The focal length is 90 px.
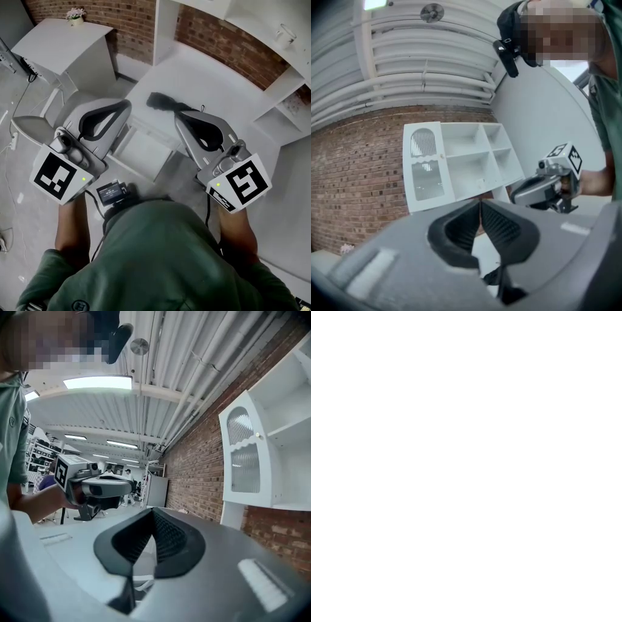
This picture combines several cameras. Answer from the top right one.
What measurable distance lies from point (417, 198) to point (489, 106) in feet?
5.803

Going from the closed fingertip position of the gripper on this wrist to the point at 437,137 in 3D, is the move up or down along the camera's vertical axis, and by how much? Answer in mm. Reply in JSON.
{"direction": "up", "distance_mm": 191}

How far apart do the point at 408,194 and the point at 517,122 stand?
1447 millimetres

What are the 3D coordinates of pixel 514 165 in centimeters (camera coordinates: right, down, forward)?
(51.6, 10.3, 90.2)

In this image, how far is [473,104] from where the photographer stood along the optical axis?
1.470m

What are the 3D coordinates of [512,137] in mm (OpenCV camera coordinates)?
(699, -287, 1286)

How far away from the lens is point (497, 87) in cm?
136.0

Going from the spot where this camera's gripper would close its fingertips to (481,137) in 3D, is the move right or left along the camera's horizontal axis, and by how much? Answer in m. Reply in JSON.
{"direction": "right", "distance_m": 0.135}

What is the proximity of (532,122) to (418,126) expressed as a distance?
123.4 centimetres

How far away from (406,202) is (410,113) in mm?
1076

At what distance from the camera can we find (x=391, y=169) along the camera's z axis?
792mm

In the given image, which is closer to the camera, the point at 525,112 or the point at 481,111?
the point at 525,112

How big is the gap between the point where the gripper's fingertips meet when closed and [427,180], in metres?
0.558

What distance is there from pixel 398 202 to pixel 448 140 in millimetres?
797

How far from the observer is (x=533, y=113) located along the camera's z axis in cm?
89.5

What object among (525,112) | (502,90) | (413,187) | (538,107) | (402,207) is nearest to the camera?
(413,187)

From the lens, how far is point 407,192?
505 millimetres

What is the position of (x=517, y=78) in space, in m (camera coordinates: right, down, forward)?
(0.693, -1.103, 0.955)

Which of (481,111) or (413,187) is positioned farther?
(481,111)

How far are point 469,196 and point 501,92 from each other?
163.4cm

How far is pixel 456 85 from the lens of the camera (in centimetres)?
110.1

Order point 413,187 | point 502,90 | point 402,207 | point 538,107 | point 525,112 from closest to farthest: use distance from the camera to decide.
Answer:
point 413,187 → point 402,207 → point 538,107 → point 525,112 → point 502,90

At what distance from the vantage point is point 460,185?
844 mm

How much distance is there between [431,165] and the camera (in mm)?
620

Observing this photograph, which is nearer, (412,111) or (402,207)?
(402,207)

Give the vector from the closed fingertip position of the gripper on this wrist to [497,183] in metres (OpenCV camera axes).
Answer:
(0.231, 0.177, 0.603)

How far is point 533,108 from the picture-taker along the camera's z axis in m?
0.877
